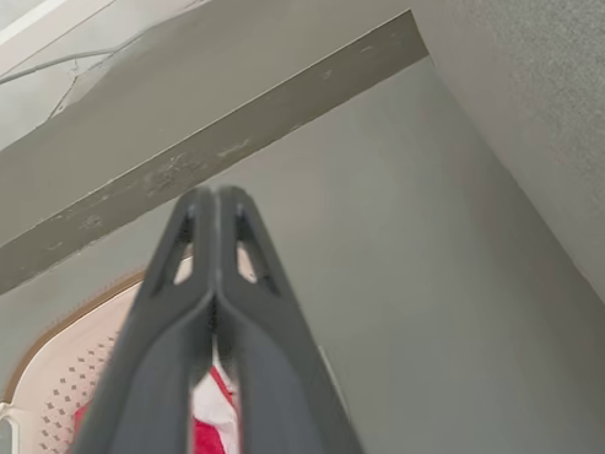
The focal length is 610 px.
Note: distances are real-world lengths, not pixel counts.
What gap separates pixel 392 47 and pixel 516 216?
0.860 feet

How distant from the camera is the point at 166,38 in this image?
2.980 ft

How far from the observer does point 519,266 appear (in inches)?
21.19

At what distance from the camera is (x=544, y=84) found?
0.997 feet

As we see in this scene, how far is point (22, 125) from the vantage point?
3.192ft

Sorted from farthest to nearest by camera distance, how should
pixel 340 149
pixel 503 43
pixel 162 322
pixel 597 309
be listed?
pixel 340 149
pixel 597 309
pixel 503 43
pixel 162 322

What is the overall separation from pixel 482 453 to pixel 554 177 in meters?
0.224

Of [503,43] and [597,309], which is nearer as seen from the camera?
[503,43]

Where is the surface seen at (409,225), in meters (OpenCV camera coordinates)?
(0.100, -0.003, 0.607)

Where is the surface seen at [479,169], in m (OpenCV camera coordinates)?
(0.166, -0.056, 0.609)

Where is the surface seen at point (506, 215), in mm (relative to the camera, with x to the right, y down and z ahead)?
(177, -12, 571)

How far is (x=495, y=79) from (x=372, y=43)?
0.365 m

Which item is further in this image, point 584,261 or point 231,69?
point 231,69

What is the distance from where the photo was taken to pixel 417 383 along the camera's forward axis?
52.0 cm

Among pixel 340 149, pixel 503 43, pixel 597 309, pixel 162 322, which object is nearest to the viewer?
pixel 162 322

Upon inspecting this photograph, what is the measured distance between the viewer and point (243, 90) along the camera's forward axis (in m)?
0.736

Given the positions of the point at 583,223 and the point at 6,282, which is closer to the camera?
the point at 583,223

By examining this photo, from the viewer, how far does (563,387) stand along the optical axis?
47.7 cm

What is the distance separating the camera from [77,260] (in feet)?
2.626

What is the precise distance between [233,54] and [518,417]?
0.538 m

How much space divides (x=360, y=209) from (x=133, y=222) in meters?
0.323

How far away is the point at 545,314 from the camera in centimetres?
51.0

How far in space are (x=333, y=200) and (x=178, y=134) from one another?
0.718 ft
